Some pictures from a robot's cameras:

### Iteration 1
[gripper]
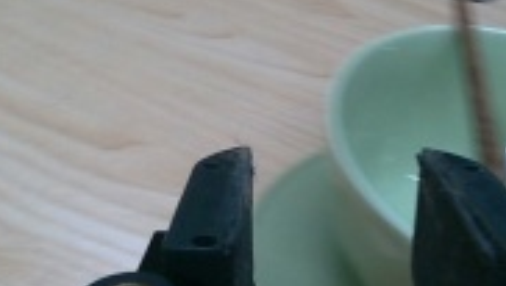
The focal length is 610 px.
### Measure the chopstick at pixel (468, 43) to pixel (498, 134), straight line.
They're about 3.8 centimetres apart.


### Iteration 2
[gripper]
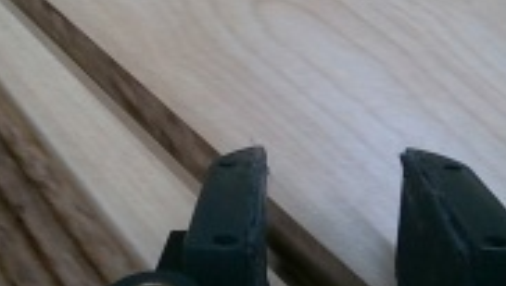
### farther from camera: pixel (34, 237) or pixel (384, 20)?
My answer is pixel (384, 20).


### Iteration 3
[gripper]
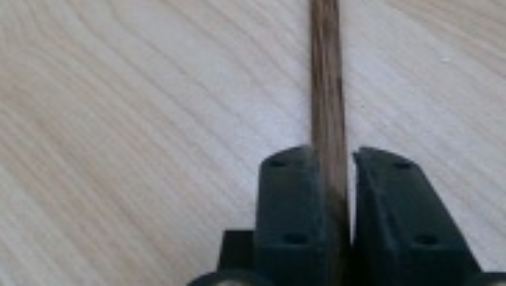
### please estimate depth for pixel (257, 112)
That's 12.8 centimetres.

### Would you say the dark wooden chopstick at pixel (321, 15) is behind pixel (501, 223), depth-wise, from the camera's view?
Yes

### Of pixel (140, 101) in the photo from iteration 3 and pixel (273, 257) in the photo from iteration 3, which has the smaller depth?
The nearer one is pixel (273, 257) in the photo from iteration 3.

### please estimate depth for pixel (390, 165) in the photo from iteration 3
Roughly 9.4 centimetres from the viewpoint.


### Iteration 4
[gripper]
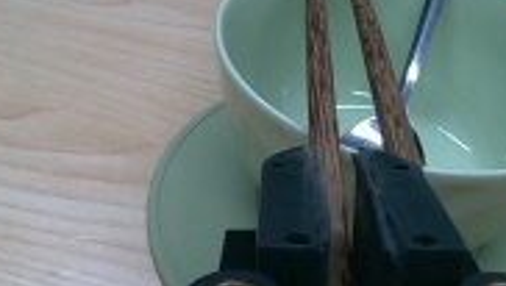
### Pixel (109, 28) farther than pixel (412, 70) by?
9.5 centimetres farther.

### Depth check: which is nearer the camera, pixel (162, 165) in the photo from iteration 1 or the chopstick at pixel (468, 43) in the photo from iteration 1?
The chopstick at pixel (468, 43) in the photo from iteration 1 is closer to the camera.

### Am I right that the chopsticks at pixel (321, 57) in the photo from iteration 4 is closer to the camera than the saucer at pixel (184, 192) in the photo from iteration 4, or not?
Yes

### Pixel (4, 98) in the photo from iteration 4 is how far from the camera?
About 26.3 centimetres from the camera.

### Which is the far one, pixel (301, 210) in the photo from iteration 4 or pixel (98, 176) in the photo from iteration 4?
pixel (98, 176) in the photo from iteration 4

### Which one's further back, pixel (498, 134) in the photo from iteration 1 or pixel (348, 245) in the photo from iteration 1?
The more distant is pixel (498, 134) in the photo from iteration 1.

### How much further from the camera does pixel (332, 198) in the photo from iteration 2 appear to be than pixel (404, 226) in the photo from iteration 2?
It's 2.7 centimetres farther away.

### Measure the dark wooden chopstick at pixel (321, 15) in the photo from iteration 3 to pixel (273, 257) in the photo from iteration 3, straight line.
That's roughly 8.3 centimetres.

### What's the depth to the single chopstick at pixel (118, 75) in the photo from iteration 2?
I'd say 14.3 centimetres.

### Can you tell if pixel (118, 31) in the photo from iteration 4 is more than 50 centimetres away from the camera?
No

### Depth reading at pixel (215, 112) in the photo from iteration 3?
Maybe 12.9 centimetres.

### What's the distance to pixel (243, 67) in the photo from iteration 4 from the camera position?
19.9 centimetres from the camera.

